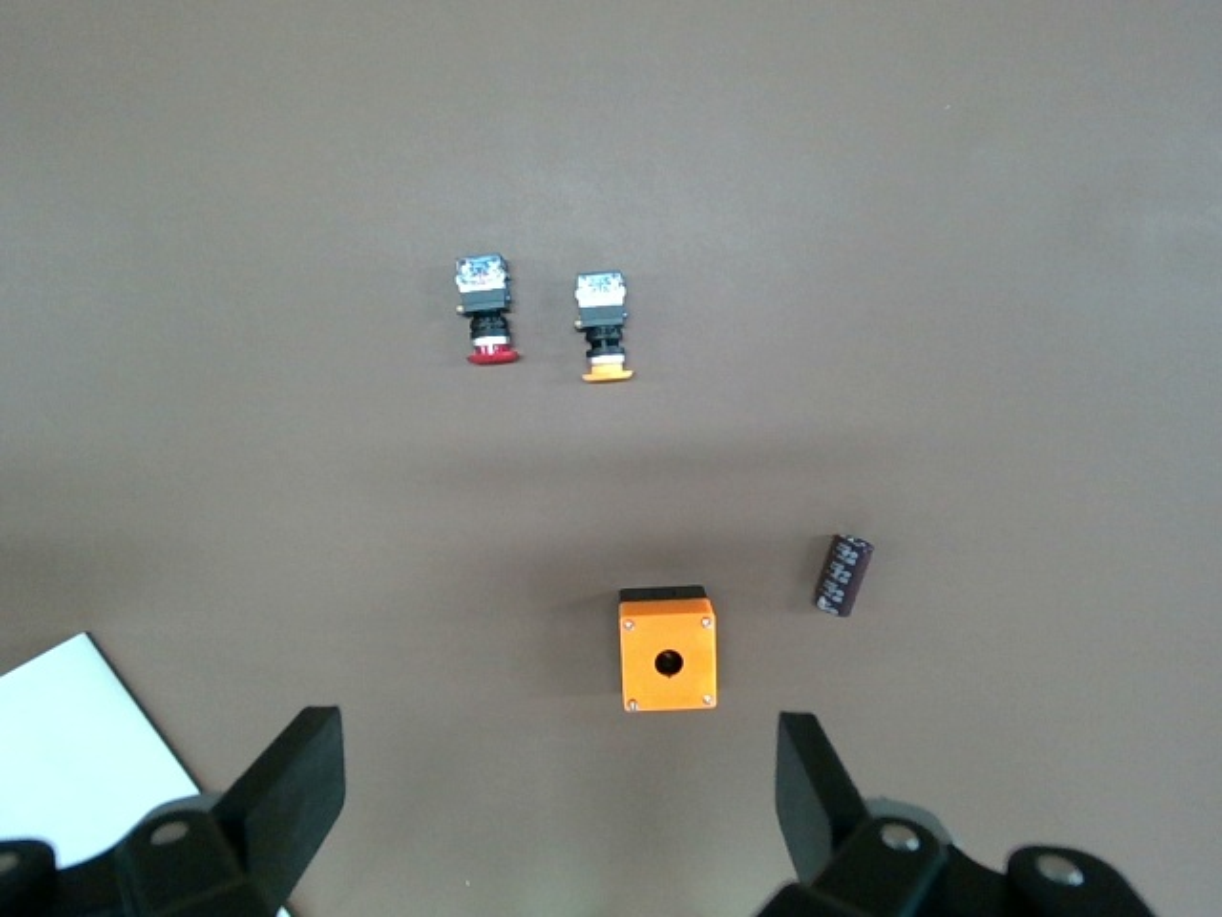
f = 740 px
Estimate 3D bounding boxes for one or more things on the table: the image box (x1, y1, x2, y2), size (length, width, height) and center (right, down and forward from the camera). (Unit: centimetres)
yellow push button switch: [619, 586, 718, 713], [8.4, 7.0, 6.1], [4.4, 14.7, 59.4] cm
black cylindrical capacitor: [813, 535, 874, 617], [6.2, 2.9, 2.3], [18.8, 9.4, 60.4] cm

